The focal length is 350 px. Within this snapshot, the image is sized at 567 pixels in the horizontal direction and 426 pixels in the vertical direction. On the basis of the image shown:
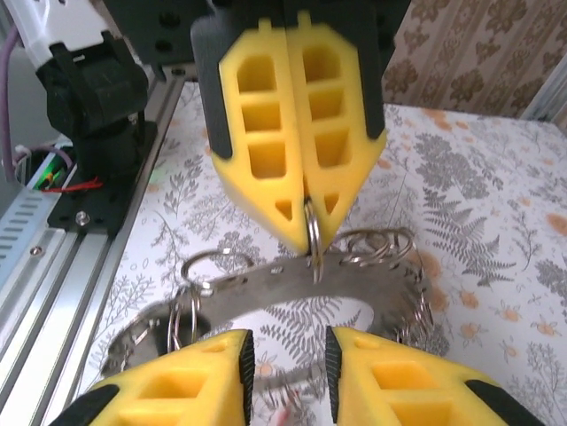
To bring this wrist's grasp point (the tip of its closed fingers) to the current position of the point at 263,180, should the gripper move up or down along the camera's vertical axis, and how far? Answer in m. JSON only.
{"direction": "up", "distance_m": 0.045}

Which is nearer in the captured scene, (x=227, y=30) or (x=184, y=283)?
(x=227, y=30)

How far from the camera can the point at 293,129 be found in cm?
9.8

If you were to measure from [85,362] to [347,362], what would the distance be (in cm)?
28.0

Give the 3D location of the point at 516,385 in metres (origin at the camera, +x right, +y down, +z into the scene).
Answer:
(0.207, 0.155, 0.306)

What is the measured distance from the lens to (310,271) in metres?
0.107

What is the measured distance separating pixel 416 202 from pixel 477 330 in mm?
176

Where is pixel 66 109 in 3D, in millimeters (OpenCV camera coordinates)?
(-198, -93, 309)

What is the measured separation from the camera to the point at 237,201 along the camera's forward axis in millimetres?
105

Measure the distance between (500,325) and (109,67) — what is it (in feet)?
1.504

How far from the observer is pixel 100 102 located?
1.032 ft

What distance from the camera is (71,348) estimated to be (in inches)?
11.03

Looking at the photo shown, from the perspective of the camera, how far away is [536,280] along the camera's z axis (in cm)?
39.4

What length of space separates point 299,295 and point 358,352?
4.2 centimetres

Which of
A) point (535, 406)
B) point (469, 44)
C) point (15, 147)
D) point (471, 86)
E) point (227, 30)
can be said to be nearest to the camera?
point (227, 30)

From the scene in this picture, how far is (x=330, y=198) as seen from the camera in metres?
0.102

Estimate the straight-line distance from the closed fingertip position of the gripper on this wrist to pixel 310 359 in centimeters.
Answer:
22.6

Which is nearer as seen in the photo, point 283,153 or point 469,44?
point 283,153

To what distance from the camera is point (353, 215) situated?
426mm

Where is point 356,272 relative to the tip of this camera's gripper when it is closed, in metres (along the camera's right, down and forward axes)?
(0.021, -0.016, 0.017)

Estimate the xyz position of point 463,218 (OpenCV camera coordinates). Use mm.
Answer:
(232, 8, 448)

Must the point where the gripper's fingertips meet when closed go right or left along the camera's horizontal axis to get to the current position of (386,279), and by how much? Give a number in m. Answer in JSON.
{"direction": "right", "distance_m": 0.032}

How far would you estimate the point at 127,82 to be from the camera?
331 mm

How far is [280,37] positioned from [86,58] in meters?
0.296

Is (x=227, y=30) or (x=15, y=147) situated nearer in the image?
(x=227, y=30)

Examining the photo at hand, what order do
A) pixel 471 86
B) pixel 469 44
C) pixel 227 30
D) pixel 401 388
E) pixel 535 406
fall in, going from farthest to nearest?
pixel 471 86
pixel 469 44
pixel 535 406
pixel 227 30
pixel 401 388

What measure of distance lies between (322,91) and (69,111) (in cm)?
30.0
